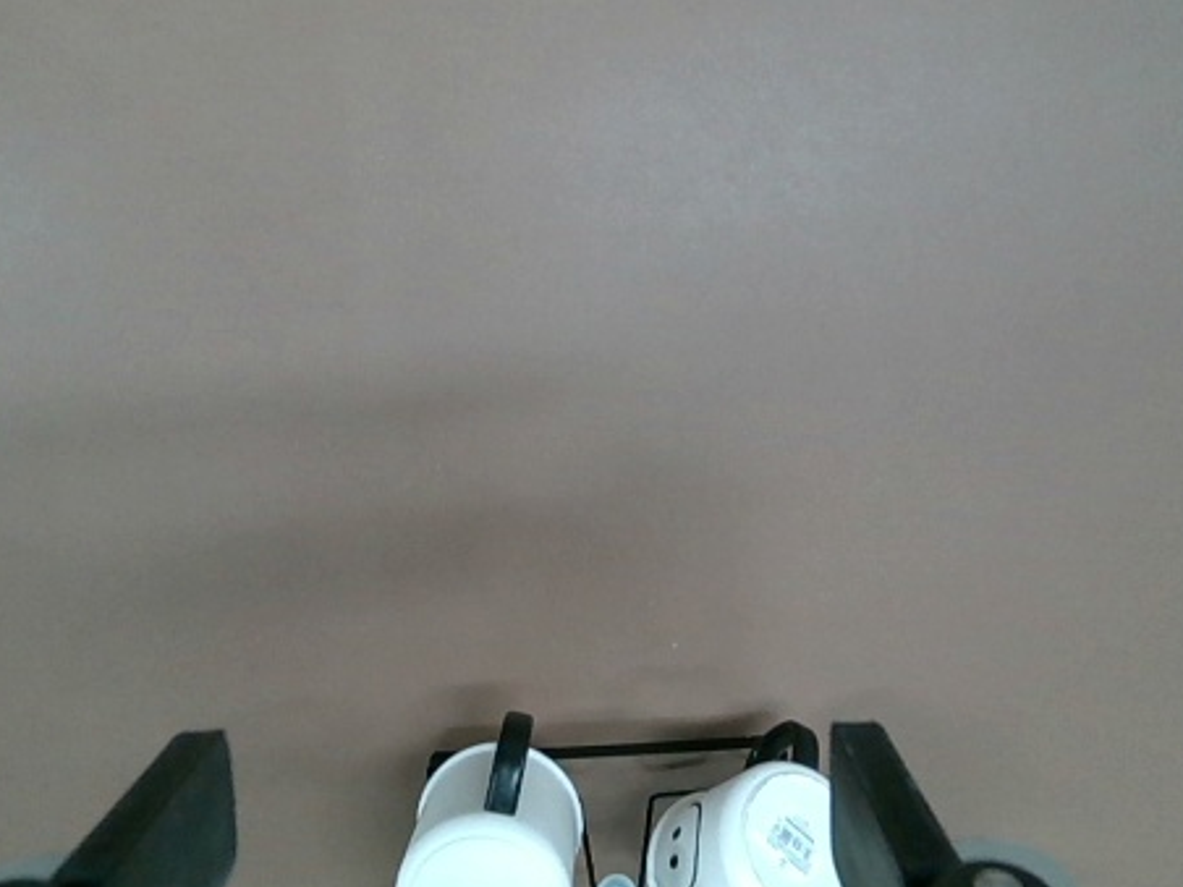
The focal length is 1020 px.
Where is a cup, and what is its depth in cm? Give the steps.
Pixel: (485, 869)
Opposite edges: (414, 833), (570, 864)
Size in pixels = √((570 − 414)² + (864 − 833)²) = 159 px
Real size ≈ 7.8 cm
Distance = focal length × real size ÷ size in pixels = 1020 × 7.8 ÷ 159 = 50.0 cm
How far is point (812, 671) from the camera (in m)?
0.636
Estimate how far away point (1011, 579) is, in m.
0.628
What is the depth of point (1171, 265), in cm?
60.2
